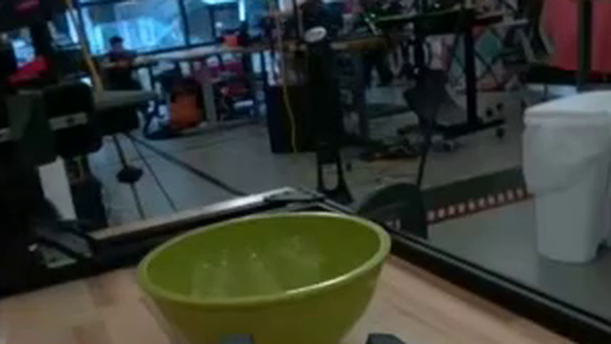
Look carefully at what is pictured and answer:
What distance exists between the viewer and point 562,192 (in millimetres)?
2802

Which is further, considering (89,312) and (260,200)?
(260,200)

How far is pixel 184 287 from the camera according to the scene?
53.7 centimetres

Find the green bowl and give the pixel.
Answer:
(264, 281)

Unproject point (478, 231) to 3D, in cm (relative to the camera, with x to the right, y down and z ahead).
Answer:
(81.4, 29.1, 326.8)

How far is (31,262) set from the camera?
0.69 meters

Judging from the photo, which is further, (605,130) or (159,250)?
(605,130)

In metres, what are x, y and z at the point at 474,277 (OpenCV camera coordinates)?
(0.140, 0.089, 0.570)

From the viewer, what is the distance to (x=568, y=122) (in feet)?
8.96

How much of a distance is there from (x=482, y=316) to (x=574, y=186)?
2.42 meters

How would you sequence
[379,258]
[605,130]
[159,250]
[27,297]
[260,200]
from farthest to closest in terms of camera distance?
[605,130] → [260,200] → [27,297] → [159,250] → [379,258]

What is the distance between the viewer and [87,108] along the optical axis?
57.4cm

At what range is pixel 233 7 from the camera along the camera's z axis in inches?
219.63

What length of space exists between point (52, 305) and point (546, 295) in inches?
17.95

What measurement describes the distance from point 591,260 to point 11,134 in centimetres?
269.5

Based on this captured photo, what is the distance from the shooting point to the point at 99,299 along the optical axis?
643 mm

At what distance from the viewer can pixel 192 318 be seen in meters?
0.43

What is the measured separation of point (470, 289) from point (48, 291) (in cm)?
42.9
